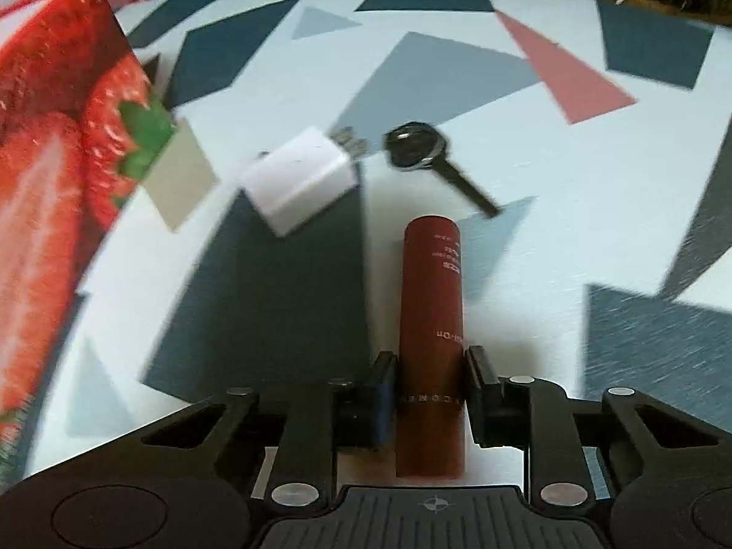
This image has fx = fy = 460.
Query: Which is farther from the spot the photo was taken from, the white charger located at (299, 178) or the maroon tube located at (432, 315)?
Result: The white charger, I'd say.
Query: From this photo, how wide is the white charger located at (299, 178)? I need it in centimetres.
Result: Best guess: 5.0 centimetres.
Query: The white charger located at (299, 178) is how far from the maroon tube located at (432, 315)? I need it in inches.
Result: About 4.1 inches, straight-line.
